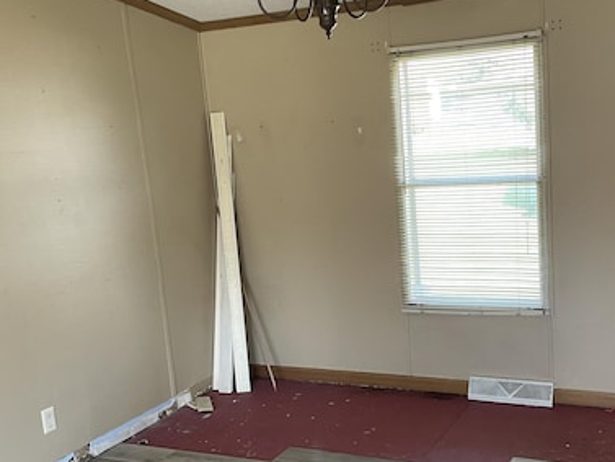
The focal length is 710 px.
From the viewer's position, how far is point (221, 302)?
4.54 meters

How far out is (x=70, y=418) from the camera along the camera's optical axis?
3.47 meters

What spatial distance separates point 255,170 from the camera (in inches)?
178

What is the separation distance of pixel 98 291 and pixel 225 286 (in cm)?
103

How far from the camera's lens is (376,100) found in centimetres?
409

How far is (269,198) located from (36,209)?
5.03ft

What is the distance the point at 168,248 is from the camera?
4.17 m

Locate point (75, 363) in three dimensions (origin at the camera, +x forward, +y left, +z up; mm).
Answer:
(3498, 1120, -646)

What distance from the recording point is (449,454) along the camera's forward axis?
10.7ft

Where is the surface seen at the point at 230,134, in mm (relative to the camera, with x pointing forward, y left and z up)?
(4552, 474, 599)

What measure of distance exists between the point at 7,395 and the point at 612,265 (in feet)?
9.75

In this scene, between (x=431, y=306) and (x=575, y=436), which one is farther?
(x=431, y=306)

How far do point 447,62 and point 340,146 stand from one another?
788 mm

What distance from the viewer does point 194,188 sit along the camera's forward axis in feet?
14.6

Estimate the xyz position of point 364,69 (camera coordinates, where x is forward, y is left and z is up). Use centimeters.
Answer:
(410, -33, 92)

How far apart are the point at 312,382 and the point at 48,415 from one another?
171cm

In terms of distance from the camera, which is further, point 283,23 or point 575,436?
point 283,23

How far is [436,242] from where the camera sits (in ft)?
13.2

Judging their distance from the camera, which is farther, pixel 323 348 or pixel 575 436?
pixel 323 348

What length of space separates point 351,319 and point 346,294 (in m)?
0.16

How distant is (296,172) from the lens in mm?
4384
